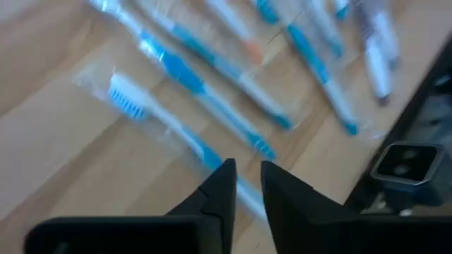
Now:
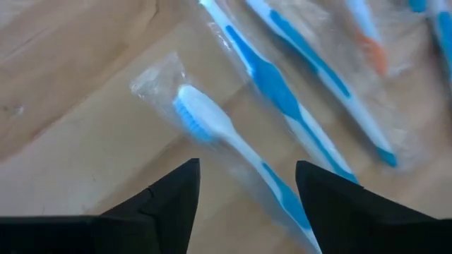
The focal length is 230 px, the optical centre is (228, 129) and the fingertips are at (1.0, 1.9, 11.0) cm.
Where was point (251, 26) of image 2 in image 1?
[161, 36]
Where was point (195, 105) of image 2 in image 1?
[125, 87]
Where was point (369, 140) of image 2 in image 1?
[266, 110]
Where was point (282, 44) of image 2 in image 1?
[186, 47]
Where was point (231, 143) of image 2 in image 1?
[158, 114]
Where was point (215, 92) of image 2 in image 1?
[141, 80]
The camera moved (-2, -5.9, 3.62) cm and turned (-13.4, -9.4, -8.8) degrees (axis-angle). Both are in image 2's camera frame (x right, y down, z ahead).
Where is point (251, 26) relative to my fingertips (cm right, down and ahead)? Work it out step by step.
Same point in image 1: (161, 36)
Lens distortion: small
With the camera's turn undone = (161, 36) rotated by (13.4, 9.4, 8.8) degrees = (215, -38)
Shift in y = -38 - 26 = -64 px
Pixels from centre = -38 - 129 = -167 px
Depth = (focal length * move down - pixels from centre * move ahead) / shift = (230 * (-5.9) - (-167) * 3.62) / (-64) = (-1357 - (-604.54)) / (-64) = -752.46 / (-64) = 11.8 cm
Right of the camera = (x - centre x) * depth / focal length = (251 - 228) * 11.8 / 230 = 1.2 cm
Down from the camera = (y - centre y) * depth / focal length = (26 - 129) * 11.8 / 230 = -5.3 cm
From the fingertips = (right, down, depth) - fingertips = (1.2, -5.3, 11.8) - (1.0, 1.9, 11.0) = (0.2, -7.2, 0.8) cm
Between the fingers? no
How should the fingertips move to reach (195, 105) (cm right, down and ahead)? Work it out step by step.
Same point in image 1: (125, 87)
Lens distortion: small
With the camera's turn undone = (125, 87) rotated by (13.4, 9.4, 8.8) degrees = (173, 19)
Shift in y = 19 - 105 = -86 px
Pixels from centre = 19 - 129 = -110 px
Depth = (focal length * move down - pixels from centre * move ahead) / shift = (230 * (-5.9) - (-110) * 3.62) / (-86) = (-1357 - (-398.2)) / (-86) = -958.8 / (-86) = 11.1 cm
Right of the camera = (x - centre x) * depth / focal length = (195 - 228) * 11.1 / 230 = -1.6 cm
Down from the camera = (y - centre y) * depth / focal length = (105 - 129) * 11.1 / 230 = -1.2 cm
From the fingertips = (right, down, depth) - fingertips = (-1.6, -1.2, 11.1) - (1.0, 1.9, 11.0) = (-2.6, -3.1, 0.1) cm
Between the fingers? no
